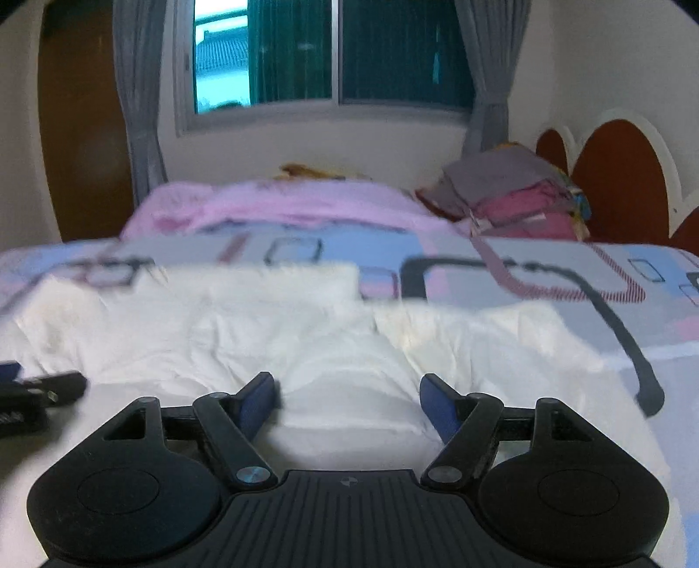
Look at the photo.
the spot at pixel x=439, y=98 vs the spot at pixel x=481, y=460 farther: the spot at pixel x=439, y=98
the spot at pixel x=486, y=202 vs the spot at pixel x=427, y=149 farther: the spot at pixel x=427, y=149
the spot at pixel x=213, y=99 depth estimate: 1.43 metres
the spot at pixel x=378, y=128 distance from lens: 1.52 metres
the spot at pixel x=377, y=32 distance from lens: 1.26 metres
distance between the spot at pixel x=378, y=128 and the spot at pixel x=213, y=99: 0.93 metres
